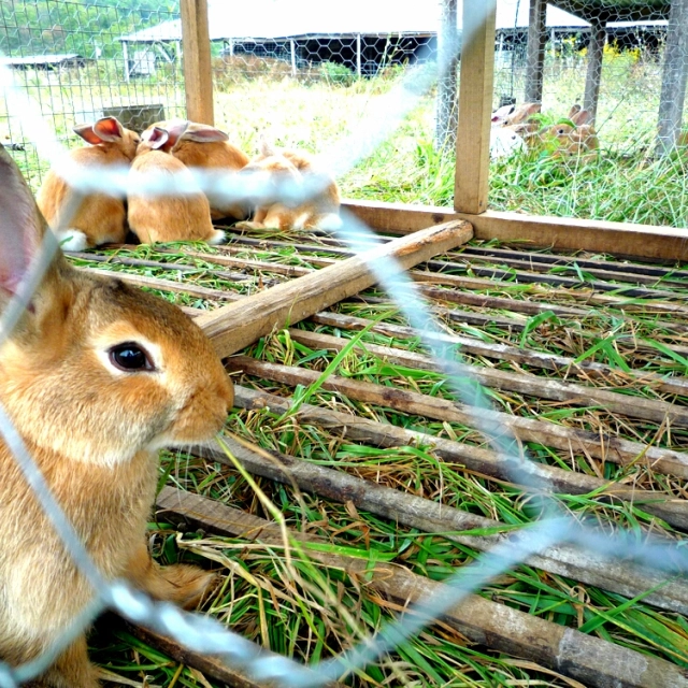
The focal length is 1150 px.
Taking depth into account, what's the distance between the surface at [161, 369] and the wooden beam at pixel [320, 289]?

75 centimetres

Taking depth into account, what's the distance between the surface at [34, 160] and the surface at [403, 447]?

188 centimetres

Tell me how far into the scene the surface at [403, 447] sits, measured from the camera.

185 centimetres

